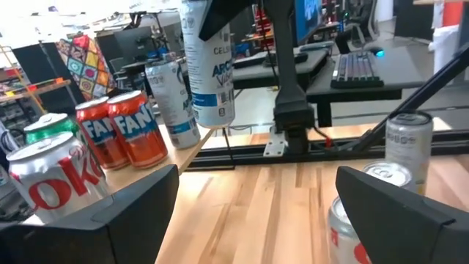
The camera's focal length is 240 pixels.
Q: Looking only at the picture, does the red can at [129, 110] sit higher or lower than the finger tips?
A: higher
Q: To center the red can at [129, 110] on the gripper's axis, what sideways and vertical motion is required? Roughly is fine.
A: 0.17 meters to the left / 0.03 meters down
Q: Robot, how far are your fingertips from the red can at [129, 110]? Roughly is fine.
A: approximately 0.31 meters
